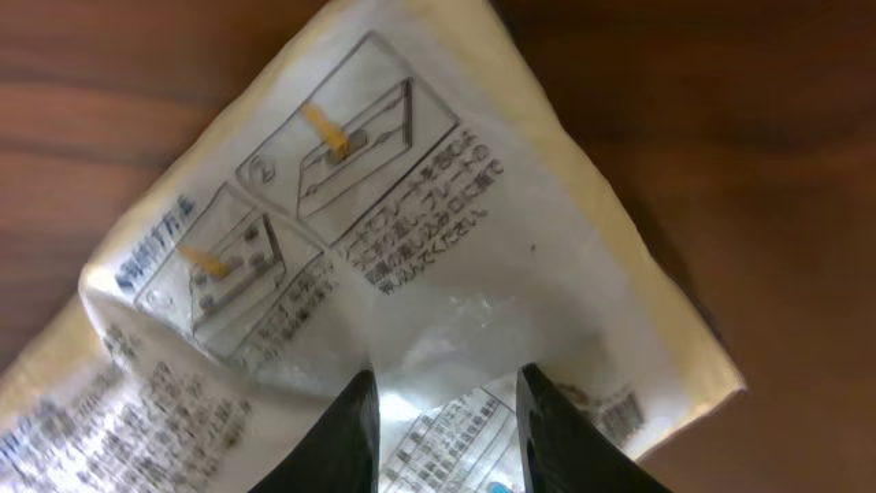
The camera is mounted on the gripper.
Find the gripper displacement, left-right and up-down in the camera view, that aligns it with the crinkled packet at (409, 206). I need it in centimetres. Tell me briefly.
It needs 0.5 centimeters to the left and 3.8 centimeters up.

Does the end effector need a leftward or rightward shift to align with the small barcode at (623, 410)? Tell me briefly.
Right, no doubt.

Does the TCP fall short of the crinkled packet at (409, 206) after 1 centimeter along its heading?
Yes

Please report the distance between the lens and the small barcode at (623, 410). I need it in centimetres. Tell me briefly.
10.9 centimeters or so.

